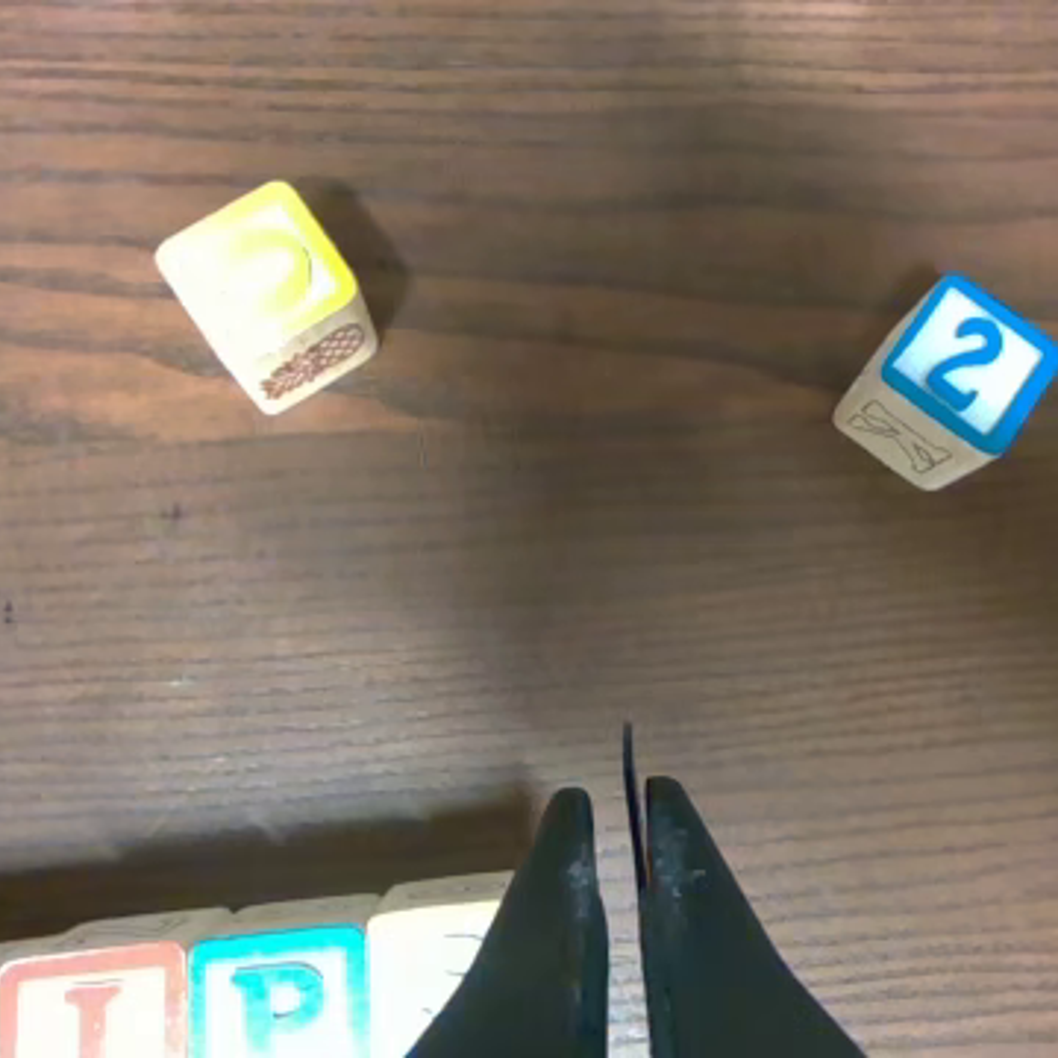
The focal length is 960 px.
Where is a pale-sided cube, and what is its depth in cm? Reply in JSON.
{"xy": [263, 280], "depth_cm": 18.2}
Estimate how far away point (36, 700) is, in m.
0.192
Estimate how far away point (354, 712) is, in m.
0.197
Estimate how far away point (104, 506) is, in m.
0.201
